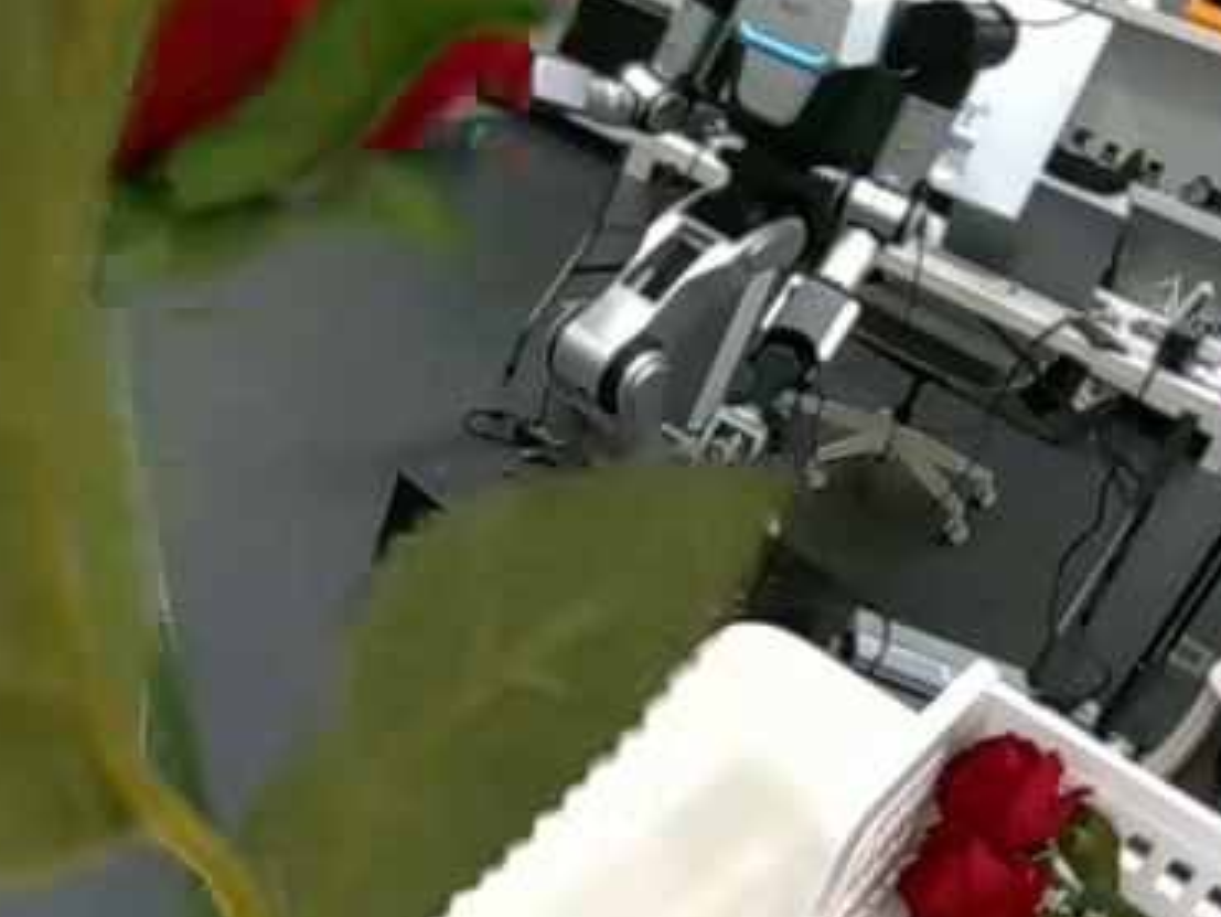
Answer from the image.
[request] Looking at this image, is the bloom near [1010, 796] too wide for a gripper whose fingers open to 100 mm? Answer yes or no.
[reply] No.
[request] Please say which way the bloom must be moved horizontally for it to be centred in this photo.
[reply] Left.
